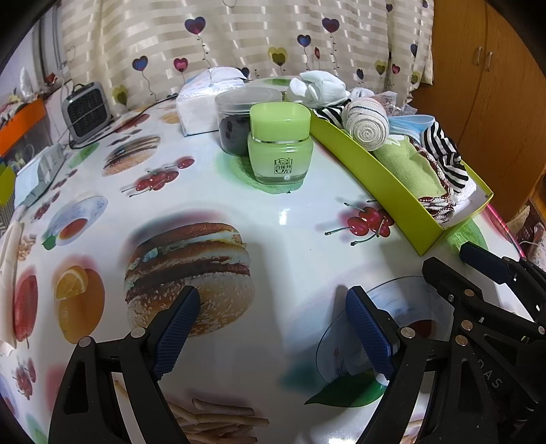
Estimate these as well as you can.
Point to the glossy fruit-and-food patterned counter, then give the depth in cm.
[293, 212], 16 cm

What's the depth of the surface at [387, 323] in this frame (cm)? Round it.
7 cm.

